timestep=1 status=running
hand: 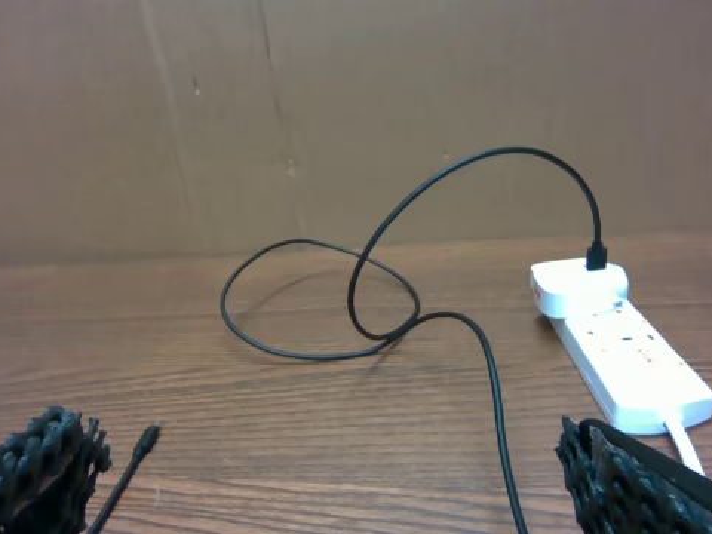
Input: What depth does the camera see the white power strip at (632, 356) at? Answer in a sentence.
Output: The white power strip at (632, 356) has a depth from the camera of 35.0 centimeters.
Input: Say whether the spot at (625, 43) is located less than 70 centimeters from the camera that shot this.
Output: yep
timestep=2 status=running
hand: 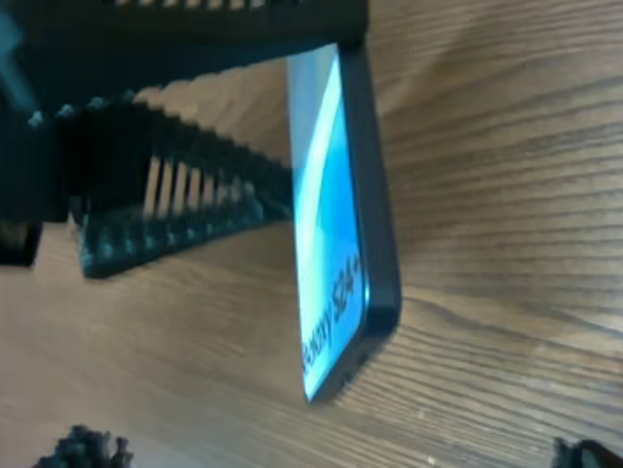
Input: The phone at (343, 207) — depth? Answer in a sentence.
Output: In camera coordinates, the phone at (343, 207) has a depth of 13.3 centimeters.
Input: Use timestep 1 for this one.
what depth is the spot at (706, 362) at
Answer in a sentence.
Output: From the lens, the spot at (706, 362) is about 37.1 centimeters away.
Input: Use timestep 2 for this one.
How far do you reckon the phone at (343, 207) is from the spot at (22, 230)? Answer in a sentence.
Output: A string stretched from the phone at (343, 207) to the spot at (22, 230) would measure 10.6 centimeters.
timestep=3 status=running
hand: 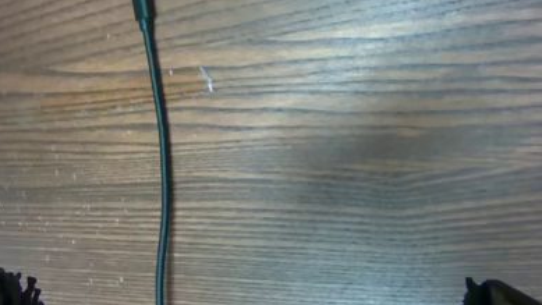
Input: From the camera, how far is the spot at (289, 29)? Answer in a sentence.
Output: The camera sees the spot at (289, 29) at a depth of 22.7 centimeters.
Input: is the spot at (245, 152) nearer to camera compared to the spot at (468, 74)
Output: nope
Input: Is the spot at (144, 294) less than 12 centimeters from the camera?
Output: nope
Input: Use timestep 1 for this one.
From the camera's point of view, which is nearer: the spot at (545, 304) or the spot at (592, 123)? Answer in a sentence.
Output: Between the spot at (545, 304) and the spot at (592, 123), the lens is nearest to the spot at (545, 304).
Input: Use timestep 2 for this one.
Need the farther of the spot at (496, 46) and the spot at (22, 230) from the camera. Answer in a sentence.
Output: From the camera's viewpoint, the farther of the spot at (496, 46) and the spot at (22, 230) is the spot at (496, 46).
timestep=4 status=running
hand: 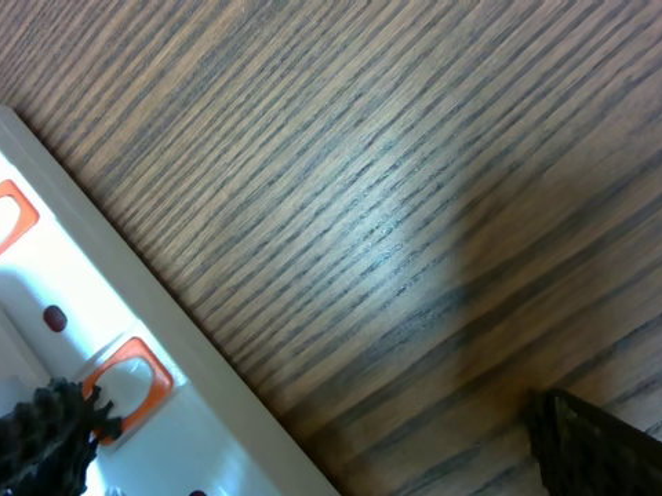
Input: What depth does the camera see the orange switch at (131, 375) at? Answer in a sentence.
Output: The image puts the orange switch at (131, 375) at a depth of 10.4 centimeters.
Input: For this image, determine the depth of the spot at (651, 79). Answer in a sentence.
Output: The range from the camera to the spot at (651, 79) is 9.4 centimeters.
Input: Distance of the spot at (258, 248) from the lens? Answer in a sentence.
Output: Looking through the camera, the spot at (258, 248) is about 11.8 centimeters away.
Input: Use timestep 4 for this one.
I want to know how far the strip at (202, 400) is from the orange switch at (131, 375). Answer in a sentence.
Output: The distance from the strip at (202, 400) to the orange switch at (131, 375) is 1.8 centimeters.
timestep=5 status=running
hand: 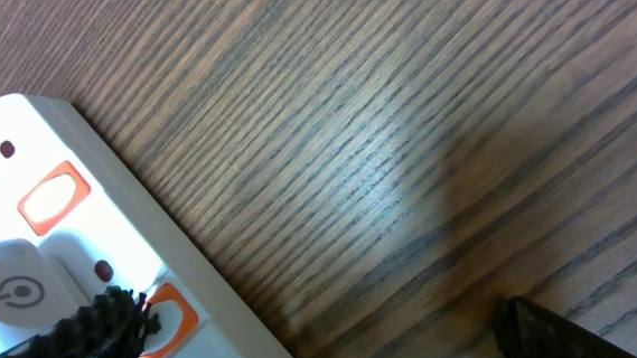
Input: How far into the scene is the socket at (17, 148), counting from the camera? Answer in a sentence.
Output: The distance from the camera to the socket at (17, 148) is 12.4 centimeters.
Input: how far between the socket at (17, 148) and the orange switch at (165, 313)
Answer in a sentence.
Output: The real-world distance between the socket at (17, 148) and the orange switch at (165, 313) is approximately 7.7 centimeters.
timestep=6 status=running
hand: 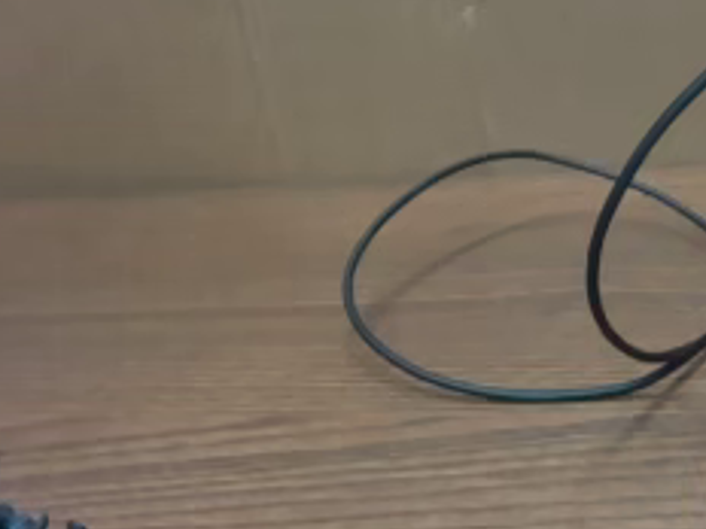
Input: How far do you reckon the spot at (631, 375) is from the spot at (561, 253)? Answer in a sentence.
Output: The 3D distance between the spot at (631, 375) and the spot at (561, 253) comes to 12.2 centimeters.
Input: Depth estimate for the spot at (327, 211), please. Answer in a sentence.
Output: The spot at (327, 211) lies at roughly 64.9 centimeters from the camera.
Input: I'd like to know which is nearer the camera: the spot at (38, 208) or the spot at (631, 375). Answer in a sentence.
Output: Between the spot at (38, 208) and the spot at (631, 375), the one that comes first in depth is the spot at (631, 375).
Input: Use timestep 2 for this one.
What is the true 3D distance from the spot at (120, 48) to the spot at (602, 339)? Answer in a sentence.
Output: The spot at (120, 48) and the spot at (602, 339) are 21.7 centimeters apart.
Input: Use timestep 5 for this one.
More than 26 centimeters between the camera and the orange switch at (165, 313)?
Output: nope
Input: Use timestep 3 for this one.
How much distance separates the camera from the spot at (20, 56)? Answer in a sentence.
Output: The spot at (20, 56) has a depth from the camera of 26.9 centimeters.
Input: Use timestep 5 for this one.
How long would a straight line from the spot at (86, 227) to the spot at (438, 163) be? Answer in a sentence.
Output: Between the spot at (86, 227) and the spot at (438, 163), the distance is 11.0 centimeters.
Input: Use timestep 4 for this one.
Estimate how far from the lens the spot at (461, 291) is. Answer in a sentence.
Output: The distance from the camera to the spot at (461, 291) is 10.5 centimeters.
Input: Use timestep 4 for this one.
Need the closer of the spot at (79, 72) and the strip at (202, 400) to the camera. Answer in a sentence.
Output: Comparing the spot at (79, 72) with the strip at (202, 400), the nearer to the camera is the strip at (202, 400).
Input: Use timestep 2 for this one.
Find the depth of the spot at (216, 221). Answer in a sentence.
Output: Relative to the camera, the spot at (216, 221) sits at a depth of 19.7 centimeters.
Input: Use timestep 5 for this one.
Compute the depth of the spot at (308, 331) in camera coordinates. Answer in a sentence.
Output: Measured from the camera, the spot at (308, 331) is 11.8 centimeters away.
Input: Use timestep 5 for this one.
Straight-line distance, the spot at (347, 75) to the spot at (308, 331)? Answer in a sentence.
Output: Taking depth into account, the spot at (347, 75) and the spot at (308, 331) are 8.3 centimeters apart.
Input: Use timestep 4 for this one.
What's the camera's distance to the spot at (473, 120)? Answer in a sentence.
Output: Seen from the camera, the spot at (473, 120) lies at a depth of 10.3 centimeters.
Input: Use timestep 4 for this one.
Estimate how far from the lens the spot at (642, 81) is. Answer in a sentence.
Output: From the lens, the spot at (642, 81) is about 9.4 centimeters away.
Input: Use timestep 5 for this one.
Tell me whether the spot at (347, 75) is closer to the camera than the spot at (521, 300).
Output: nope
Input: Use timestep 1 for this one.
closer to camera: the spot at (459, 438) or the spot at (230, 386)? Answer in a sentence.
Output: Looking at the spot at (459, 438) and the spot at (230, 386), the camera sits closer to the spot at (459, 438).
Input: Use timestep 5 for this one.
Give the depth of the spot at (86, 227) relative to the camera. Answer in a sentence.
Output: Seen from the camera, the spot at (86, 227) lies at a depth of 11.5 centimeters.
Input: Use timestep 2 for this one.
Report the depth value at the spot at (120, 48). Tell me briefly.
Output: The spot at (120, 48) is at a depth of 11.7 centimeters.
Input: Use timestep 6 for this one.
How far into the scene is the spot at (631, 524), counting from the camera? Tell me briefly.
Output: The spot at (631, 524) is at a depth of 34.4 centimeters.
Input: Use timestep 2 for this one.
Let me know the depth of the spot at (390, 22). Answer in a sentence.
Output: The camera sees the spot at (390, 22) at a depth of 33.5 centimeters.
